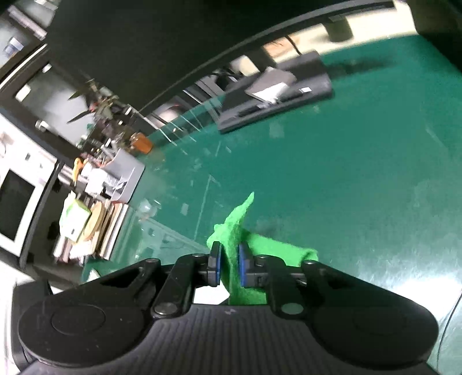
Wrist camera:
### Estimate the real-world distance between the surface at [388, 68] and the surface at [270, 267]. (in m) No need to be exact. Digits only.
0.38

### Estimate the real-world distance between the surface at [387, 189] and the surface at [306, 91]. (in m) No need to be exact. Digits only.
0.20

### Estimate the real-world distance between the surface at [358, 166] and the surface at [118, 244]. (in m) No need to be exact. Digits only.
0.51

